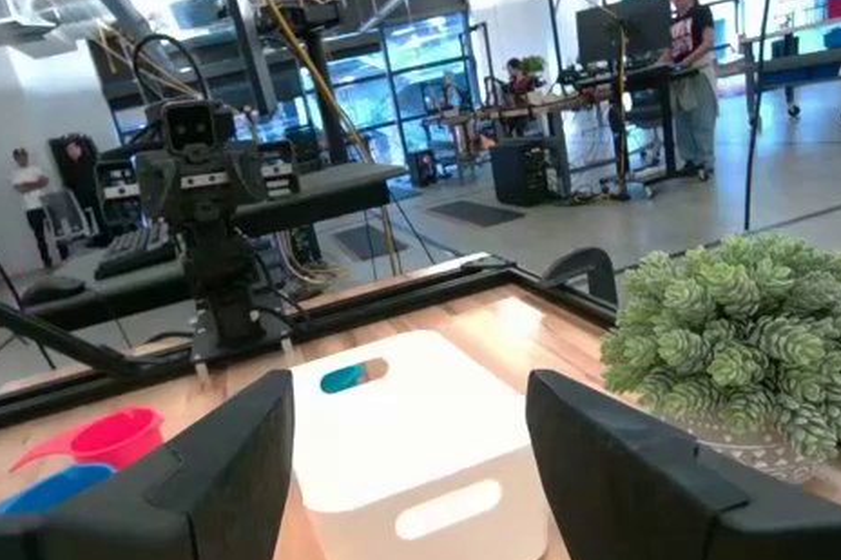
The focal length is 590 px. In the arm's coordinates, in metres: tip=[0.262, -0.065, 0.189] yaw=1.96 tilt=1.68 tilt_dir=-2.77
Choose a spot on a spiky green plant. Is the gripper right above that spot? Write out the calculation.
Spiky green plant: pixel (760, 323)
Spot straight below the gripper: below the picture
Error right in the picture ~ 0.186 m
Error up in the picture ~ 0.193 m
Picture right, in the arm's axes = (cos(yaw), sin(yaw)) = (cos(1.96), sin(1.96)) = (-0.379, 0.925)
Picture up, in the arm's axes = (-sin(yaw), cos(yaw)) = (-0.925, -0.379)
Move = error right * picture right + error up * picture up = 0.186 * (-0.379, 0.925) + 0.193 * (-0.925, -0.379) = (-0.249, 0.099) m
Target = tip + move = (0.262, -0.065) + (-0.249, 0.099) = (0.013, 0.034) m
Distance to move = sqrt((-0.249)**2 + 0.099**2) = 0.268 m
Lined up (within 0.02 m)? 0.268 >= 0.02, so no
